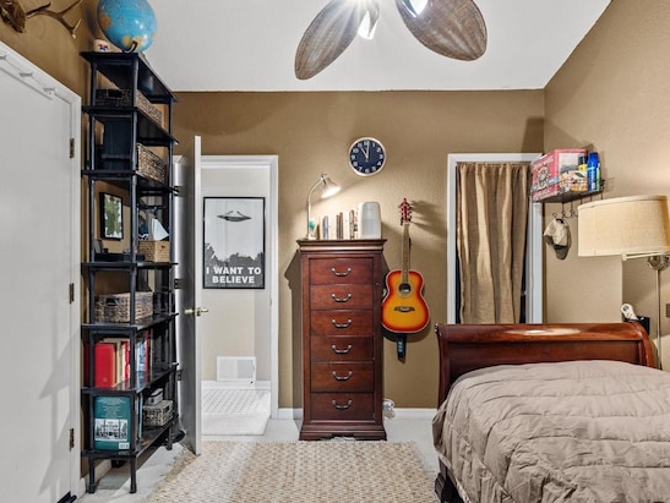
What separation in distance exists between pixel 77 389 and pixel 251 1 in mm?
2463

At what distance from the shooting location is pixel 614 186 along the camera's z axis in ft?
9.43

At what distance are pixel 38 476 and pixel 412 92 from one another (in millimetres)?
3464

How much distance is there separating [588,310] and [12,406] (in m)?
3.32

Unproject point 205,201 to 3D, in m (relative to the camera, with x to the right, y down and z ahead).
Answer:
(-1.35, -0.52, 4.72)

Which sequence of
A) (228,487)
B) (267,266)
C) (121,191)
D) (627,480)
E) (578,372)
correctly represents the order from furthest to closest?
1. (267,266)
2. (121,191)
3. (228,487)
4. (578,372)
5. (627,480)

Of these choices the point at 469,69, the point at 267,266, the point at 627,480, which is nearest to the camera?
the point at 627,480

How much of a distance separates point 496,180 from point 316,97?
1.57 m

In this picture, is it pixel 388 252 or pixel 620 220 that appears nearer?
pixel 620 220

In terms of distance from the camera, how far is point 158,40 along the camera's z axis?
3.14 metres

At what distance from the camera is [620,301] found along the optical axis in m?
2.81

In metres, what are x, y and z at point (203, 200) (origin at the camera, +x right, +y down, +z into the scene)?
(-1.36, -0.53, 4.71)

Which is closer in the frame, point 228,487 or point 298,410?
point 228,487

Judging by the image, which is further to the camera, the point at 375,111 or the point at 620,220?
the point at 375,111

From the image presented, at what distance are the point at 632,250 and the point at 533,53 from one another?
1.89m

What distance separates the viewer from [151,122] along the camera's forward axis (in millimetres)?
2649

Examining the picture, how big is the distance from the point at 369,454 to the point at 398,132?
240 centimetres

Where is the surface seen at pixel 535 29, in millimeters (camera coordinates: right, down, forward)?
(1339, -1480, 3164)

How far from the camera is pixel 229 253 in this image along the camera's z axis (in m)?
4.73

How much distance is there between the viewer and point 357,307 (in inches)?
125

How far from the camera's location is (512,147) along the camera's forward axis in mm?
3741

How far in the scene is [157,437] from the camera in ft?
8.55

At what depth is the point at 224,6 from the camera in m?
2.88
